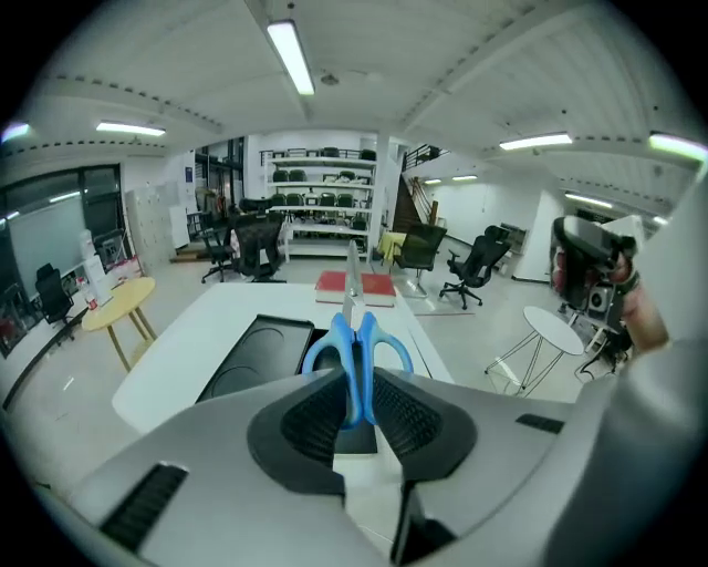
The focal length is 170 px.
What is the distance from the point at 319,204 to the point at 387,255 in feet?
5.291

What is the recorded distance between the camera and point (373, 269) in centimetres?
319.3

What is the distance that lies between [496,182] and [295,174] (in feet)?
17.769

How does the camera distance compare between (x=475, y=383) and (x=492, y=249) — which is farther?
(x=492, y=249)

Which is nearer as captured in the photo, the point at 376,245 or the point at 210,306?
the point at 210,306

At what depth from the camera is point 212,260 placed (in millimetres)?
2156

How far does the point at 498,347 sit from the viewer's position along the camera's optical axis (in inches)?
59.07

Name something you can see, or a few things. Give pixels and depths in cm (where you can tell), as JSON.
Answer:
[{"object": "box", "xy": [256, 352], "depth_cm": 27.7}, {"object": "scissors", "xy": [357, 352]}]

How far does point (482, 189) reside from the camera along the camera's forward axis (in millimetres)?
4127

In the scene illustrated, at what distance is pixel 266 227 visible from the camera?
1572 mm

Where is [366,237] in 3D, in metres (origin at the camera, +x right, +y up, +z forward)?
(0.199, 1.064, 3.566)

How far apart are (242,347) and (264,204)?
1.568 m

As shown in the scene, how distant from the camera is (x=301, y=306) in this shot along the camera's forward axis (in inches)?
21.19

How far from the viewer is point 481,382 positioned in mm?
1160

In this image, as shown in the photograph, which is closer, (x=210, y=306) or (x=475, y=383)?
(x=210, y=306)

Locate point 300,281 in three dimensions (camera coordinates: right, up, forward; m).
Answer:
(-0.893, 0.067, 2.526)

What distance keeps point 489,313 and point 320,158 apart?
367.7 cm

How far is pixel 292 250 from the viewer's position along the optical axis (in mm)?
3295
